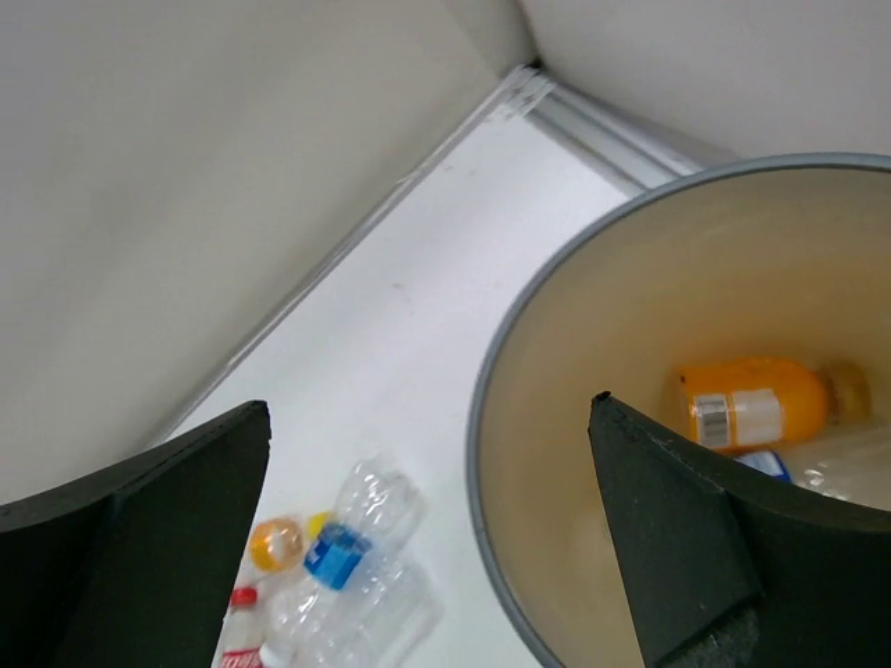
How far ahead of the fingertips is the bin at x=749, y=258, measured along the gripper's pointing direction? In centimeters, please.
12.5cm
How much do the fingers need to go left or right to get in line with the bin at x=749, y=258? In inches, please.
right 6.2in
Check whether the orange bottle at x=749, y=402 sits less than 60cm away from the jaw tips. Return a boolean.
true
